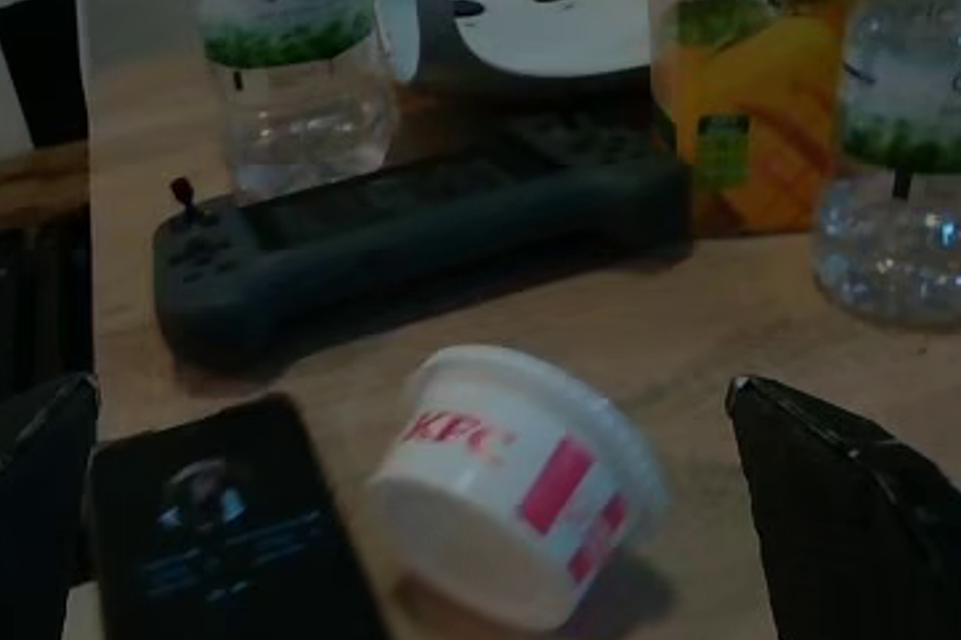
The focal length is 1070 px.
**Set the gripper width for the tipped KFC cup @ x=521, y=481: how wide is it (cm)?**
6.0

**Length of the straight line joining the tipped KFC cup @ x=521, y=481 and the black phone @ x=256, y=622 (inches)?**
3.1

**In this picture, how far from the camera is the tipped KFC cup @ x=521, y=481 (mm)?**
238

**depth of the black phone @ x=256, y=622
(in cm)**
26.7

